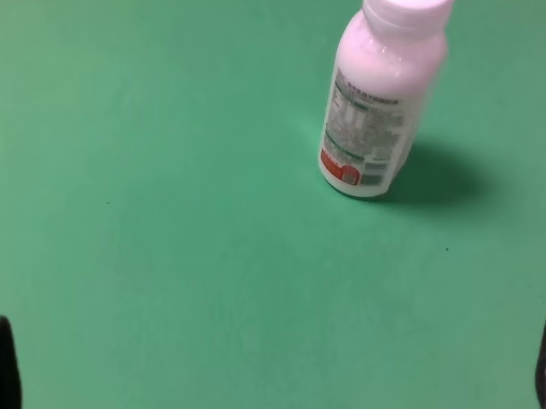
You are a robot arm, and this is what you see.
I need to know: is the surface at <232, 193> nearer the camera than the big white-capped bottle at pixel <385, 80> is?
No.
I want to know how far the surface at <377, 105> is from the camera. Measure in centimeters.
31.1 centimeters.
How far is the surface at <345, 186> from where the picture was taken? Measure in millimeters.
381 millimeters.
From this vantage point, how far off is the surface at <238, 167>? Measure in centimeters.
40.2 centimeters.
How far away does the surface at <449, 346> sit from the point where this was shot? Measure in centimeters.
33.4 centimeters.
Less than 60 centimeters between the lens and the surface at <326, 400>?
Yes.
